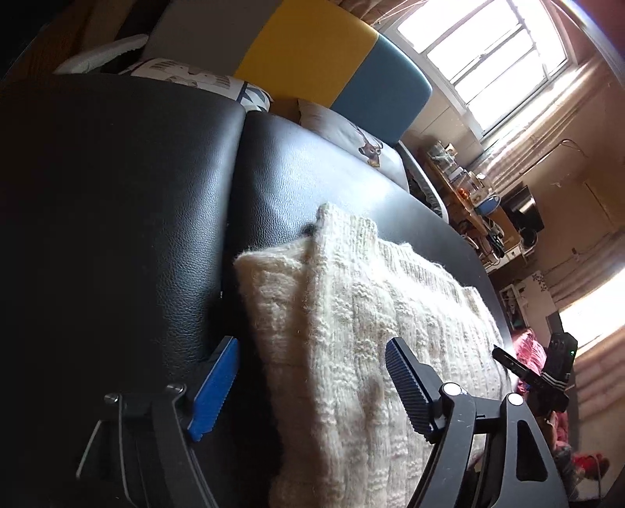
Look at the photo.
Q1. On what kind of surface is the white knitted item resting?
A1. It is resting on a smooth, black, leather-like surface.

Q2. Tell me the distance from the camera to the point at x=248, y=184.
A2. approx. 0.220 m

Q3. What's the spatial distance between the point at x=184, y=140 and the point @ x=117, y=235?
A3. approx. 0.137 m

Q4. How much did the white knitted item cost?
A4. The photo cannot show what the white knitted item cost.

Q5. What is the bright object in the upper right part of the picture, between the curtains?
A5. It is a window with several panes.

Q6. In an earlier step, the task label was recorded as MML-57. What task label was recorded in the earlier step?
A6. The recorded task label was MML-57.

